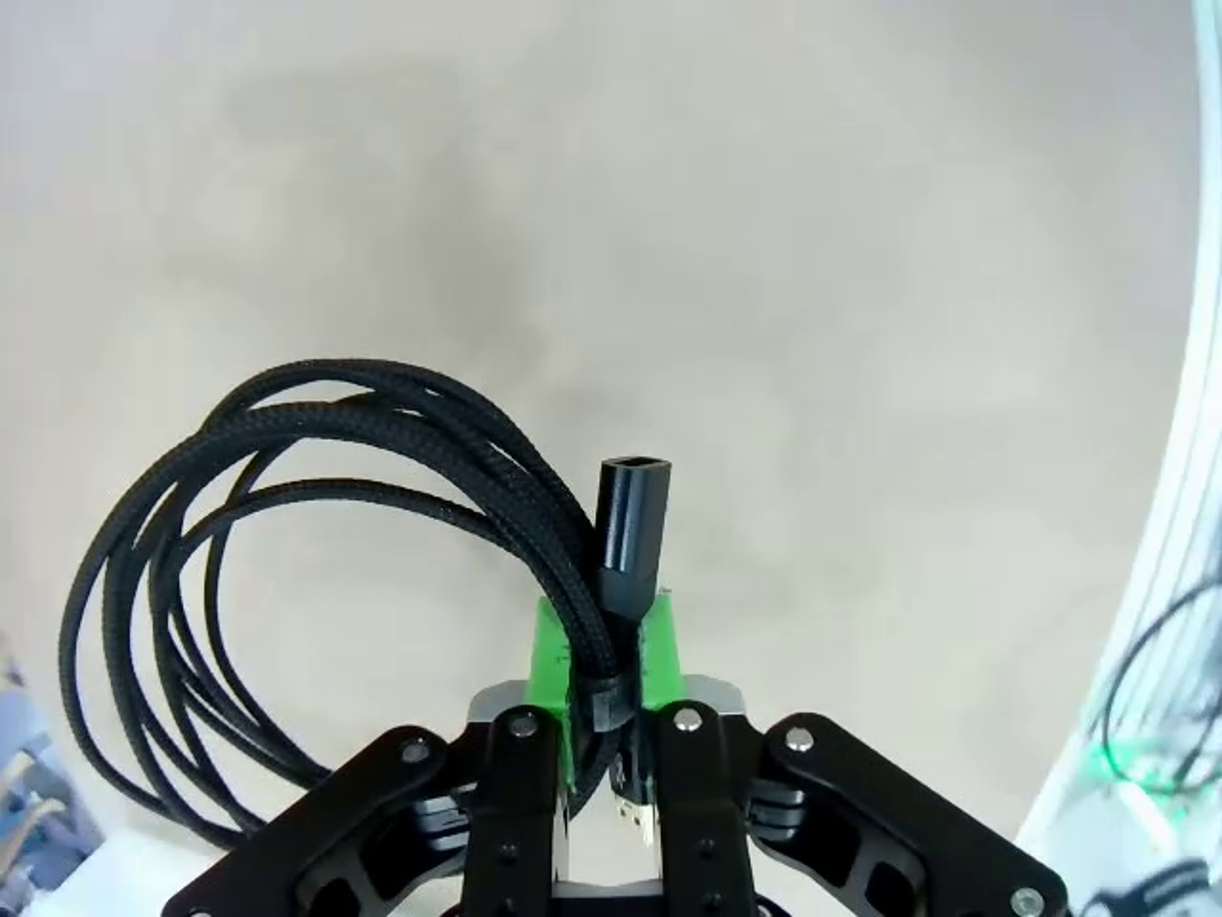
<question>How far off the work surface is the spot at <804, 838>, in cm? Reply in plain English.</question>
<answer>The spot at <804, 838> is 14.6cm above the work surface.</answer>
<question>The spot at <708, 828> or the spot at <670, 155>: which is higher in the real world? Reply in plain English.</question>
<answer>Of the spot at <708, 828> and the spot at <670, 155>, the spot at <708, 828> is higher.</answer>
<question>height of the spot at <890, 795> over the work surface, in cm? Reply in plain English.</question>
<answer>Measured up from the work surface, the spot at <890, 795> is at 15.1cm.</answer>
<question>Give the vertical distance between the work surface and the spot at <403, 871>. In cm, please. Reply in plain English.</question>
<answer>Measured up from the work surface, the spot at <403, 871> is at 15.5cm.</answer>
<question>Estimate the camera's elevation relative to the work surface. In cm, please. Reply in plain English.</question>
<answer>The camera is 21.8cm above the work surface.</answer>
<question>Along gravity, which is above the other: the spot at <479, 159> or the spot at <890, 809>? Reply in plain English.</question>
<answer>The one that's higher is the spot at <890, 809>.</answer>
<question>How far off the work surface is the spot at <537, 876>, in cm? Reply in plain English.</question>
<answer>Measured up from the work surface, the spot at <537, 876> is at 16.7cm.</answer>
